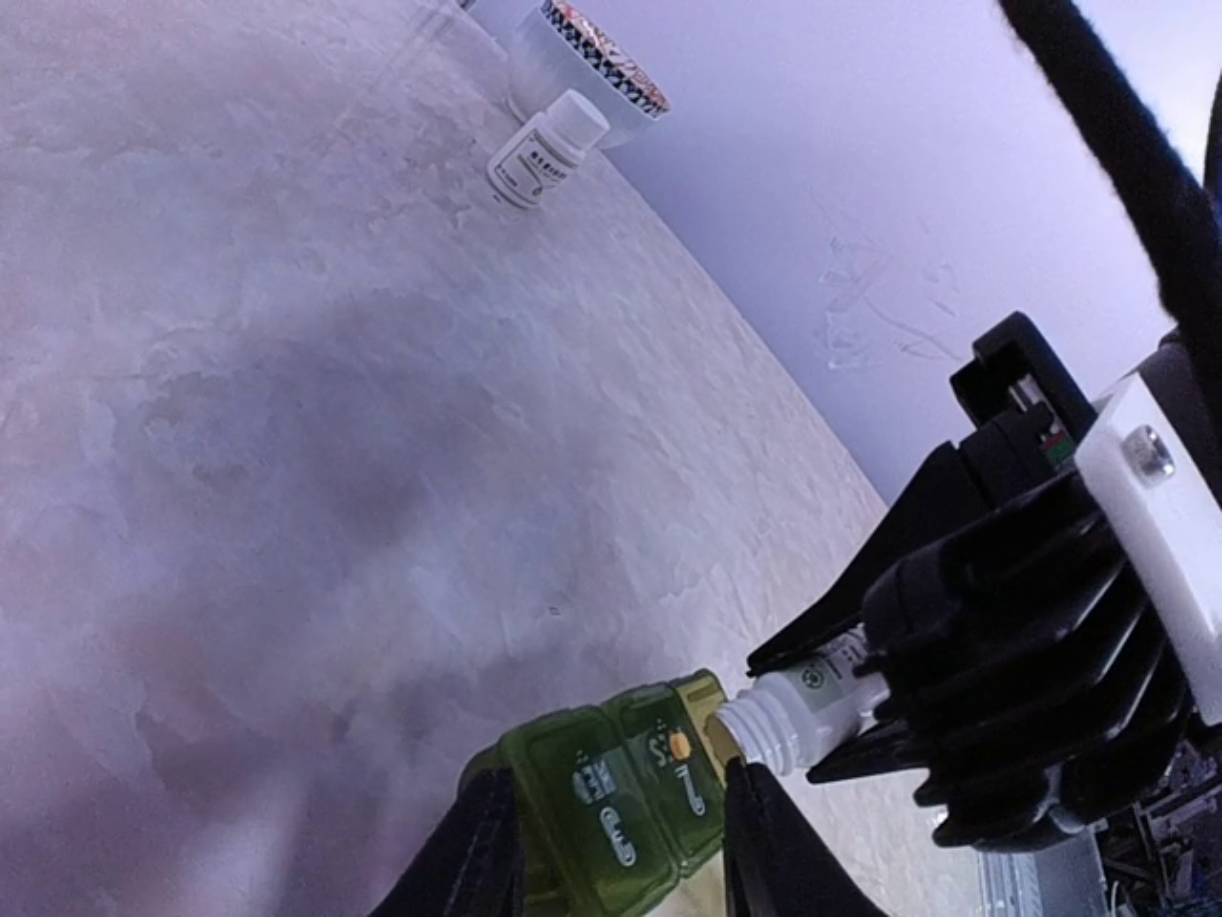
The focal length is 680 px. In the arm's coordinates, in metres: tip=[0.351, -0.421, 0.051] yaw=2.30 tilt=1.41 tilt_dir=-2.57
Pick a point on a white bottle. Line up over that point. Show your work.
White bottle: at (554, 142)
Going straight down, the gripper lands at: (621, 793)
Gap right in the picture ≈ -0.040 m
Gap up in the picture ≈ 0.282 m
Picture right, in the arm's axes = (cos(yaw), sin(yaw)) = (cos(2.30), sin(2.30)) = (-0.666, 0.746)
Picture up, in the arm's axes = (-sin(yaw), cos(yaw)) = (-0.746, -0.666)
Move = gap right × picture right + gap up × picture up = -0.040 × (-0.666, 0.746) + 0.282 × (-0.746, -0.666) = (-0.184, -0.218) m
Goal = tip + move = (0.351, -0.421) + (-0.184, -0.218) = (0.167, -0.639) m
Distance to move = √((-0.184)² + (-0.218)²) = 0.285 m
Lined up before the move (within 0.02 m)? 0.285 ≥ 0.02, so no
